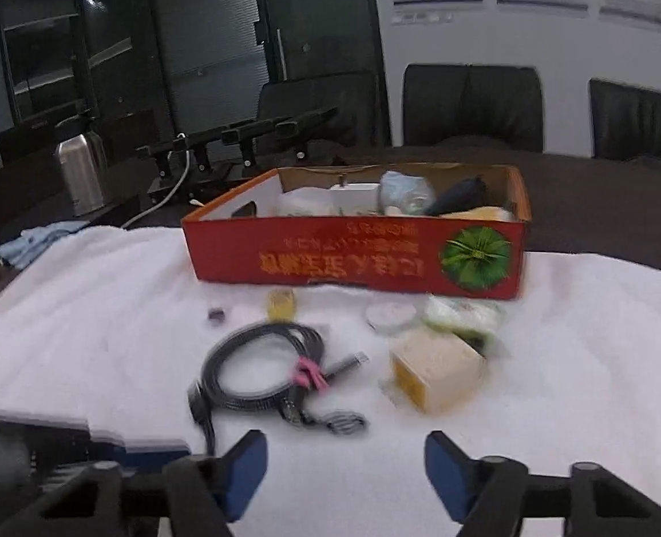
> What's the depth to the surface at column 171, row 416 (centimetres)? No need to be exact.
27 cm
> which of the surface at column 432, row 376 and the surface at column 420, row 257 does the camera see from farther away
the surface at column 420, row 257
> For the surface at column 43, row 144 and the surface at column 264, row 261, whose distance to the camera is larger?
the surface at column 43, row 144
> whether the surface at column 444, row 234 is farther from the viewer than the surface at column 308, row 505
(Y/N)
Y
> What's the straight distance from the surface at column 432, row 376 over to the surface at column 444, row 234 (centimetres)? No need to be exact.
14 cm
